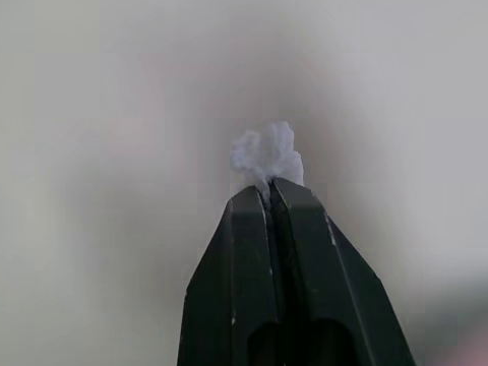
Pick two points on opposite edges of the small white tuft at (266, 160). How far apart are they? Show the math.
Physical span ≈ 1.6 cm
Opposite edges: (235, 171), (296, 150)
Apparent span = sqrt((296 - 235)^2 + (171 - 150)^2) = 65 px
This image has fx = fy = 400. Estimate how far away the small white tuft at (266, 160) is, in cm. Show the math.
Depth = focal length * physical span / apparent span = 400 * 1.6 / 65 = 9.8 cm
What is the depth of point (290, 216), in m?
0.072
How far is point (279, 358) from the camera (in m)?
0.061
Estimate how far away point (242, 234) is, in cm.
7.0
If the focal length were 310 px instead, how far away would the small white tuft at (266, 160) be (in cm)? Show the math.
Depth = focal length * physical span / apparent span = 310 * 1.6 / 65 = 7.6 cm
